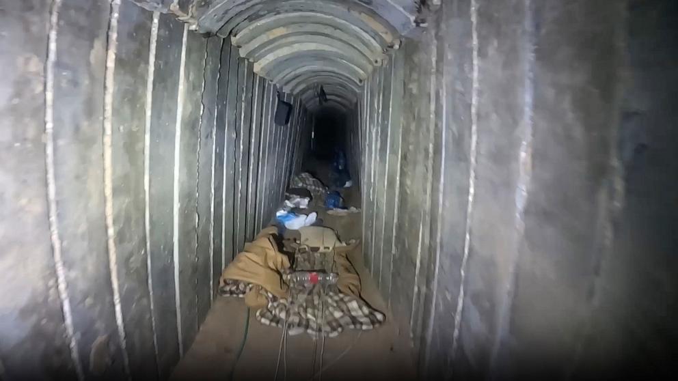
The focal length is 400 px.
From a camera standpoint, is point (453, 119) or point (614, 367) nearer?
point (614, 367)

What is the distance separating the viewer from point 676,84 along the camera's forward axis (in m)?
0.73

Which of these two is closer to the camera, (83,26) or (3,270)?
(3,270)

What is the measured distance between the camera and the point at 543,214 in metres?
1.12

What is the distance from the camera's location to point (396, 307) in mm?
3016

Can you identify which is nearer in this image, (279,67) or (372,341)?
(372,341)

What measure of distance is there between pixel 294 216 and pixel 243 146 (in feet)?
6.72

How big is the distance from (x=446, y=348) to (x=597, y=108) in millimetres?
1323

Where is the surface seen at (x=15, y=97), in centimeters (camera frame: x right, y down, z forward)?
(-91, -26, 113)

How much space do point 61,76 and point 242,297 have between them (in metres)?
2.48

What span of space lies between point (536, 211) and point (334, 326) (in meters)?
2.24

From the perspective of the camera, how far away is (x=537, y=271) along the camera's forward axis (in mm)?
1150

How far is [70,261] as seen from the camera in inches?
55.4

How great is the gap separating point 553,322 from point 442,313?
34.4 inches

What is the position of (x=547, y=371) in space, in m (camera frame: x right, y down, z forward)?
(0.58, 0.51, 1.13)

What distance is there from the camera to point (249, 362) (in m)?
2.70

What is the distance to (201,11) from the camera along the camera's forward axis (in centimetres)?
209

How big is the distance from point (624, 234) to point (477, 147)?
2.36 ft

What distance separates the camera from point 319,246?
15.1ft

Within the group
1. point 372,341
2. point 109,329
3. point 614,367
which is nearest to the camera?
point 614,367

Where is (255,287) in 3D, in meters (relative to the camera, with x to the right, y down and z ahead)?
(-0.71, 0.83, 3.43)

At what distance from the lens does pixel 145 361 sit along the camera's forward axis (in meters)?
2.03

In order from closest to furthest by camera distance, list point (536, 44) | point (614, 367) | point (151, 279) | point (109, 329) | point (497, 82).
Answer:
point (614, 367) < point (536, 44) < point (497, 82) < point (109, 329) < point (151, 279)
